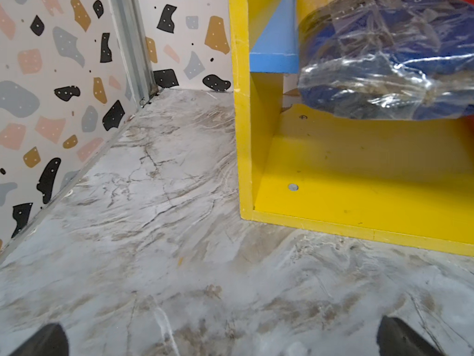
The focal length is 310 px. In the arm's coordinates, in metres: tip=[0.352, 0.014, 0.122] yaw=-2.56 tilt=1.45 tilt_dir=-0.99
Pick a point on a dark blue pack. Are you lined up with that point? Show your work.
Dark blue pack: pixel (411, 63)
Where the gripper would land if lowered vertically: below the picture
Gap right in the picture ≈ 0.073 m
Gap up in the picture ≈ 0.061 m
Picture right, in the arm's axes = (cos(yaw), sin(yaw)) = (cos(-2.56), sin(-2.56)) = (-0.836, -0.549)
Picture up, in the arm's axes = (-sin(yaw), cos(yaw)) = (0.549, -0.836)
Move = gap right × picture right + gap up × picture up = 0.073 × (-0.836, -0.549) + 0.061 × (0.549, -0.836) = (-0.028, -0.091) m
New position = tip + move = (0.352, 0.014) + (-0.028, -0.091) = (0.324, -0.077) m
Distance to move = √((-0.028)² + (-0.091)²) = 0.095 m
Lined up (within 0.02 m)? 0.095 ≥ 0.02, so no
